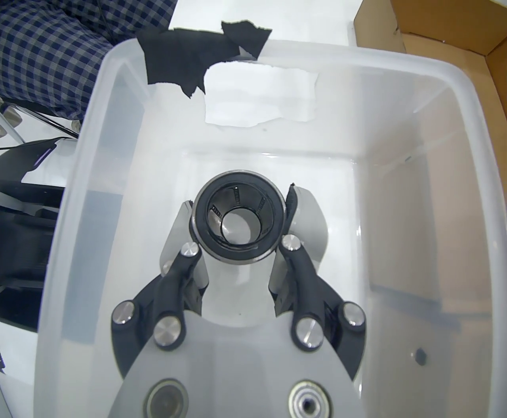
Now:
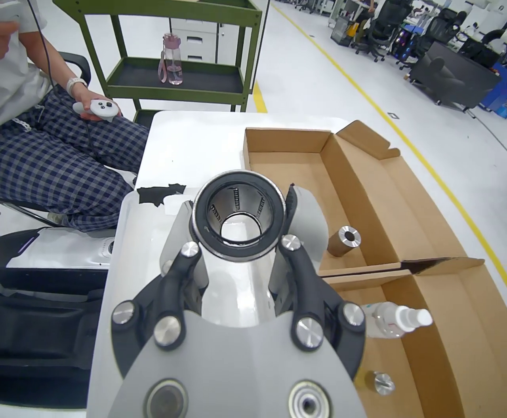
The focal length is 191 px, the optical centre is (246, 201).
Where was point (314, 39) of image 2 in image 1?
out of view
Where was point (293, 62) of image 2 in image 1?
out of view
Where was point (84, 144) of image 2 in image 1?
[94, 17]
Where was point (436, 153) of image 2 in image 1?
out of view
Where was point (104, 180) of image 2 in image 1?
hidden
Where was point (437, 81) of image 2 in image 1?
out of view
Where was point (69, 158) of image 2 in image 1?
[71, 35]
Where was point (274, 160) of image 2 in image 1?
[410, 50]
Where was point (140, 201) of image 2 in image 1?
[149, 73]
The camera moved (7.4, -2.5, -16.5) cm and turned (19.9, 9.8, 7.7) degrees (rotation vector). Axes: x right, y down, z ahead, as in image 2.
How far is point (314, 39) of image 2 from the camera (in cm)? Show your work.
Match in image 1: out of view, so can't triangulate
Depth ≈ 342.4 cm
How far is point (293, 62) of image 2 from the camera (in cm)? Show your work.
Match in image 1: out of view, so can't triangulate
Depth ≈ 252.4 cm
